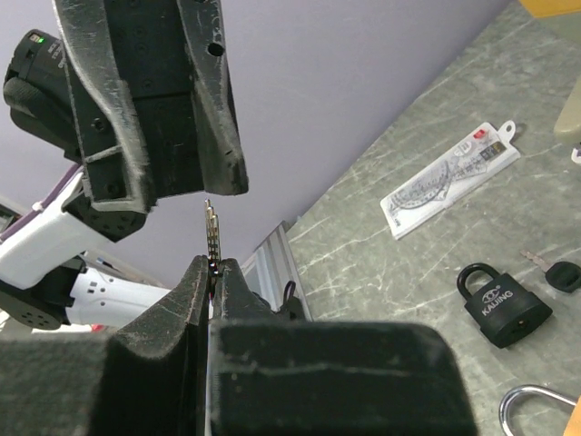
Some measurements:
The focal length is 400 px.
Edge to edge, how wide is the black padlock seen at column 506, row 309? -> Roughly 5.2 cm.
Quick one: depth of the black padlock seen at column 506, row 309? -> Roughly 35.7 cm.
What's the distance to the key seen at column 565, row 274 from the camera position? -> Roughly 35.2 cm.
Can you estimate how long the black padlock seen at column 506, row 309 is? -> Roughly 8.6 cm.
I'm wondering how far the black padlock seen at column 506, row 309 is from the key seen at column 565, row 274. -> Roughly 6.0 cm.
